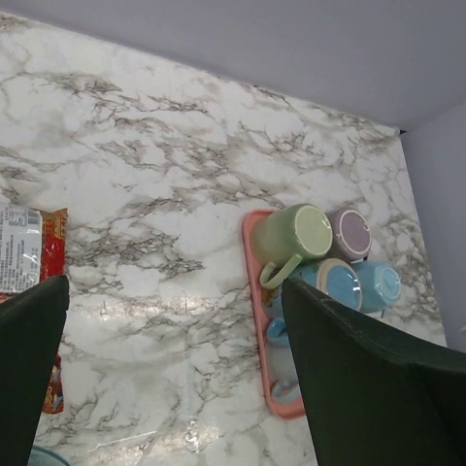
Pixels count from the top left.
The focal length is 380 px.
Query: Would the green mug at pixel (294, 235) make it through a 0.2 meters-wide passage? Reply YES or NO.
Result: YES.
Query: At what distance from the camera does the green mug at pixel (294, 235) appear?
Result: 50.9 centimeters or so.
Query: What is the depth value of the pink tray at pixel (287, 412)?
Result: About 53.7 centimeters.
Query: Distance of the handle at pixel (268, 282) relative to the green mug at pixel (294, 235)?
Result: Close to 7.6 centimeters.
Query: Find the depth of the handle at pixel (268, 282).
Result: I'd estimate 53.4 centimeters.
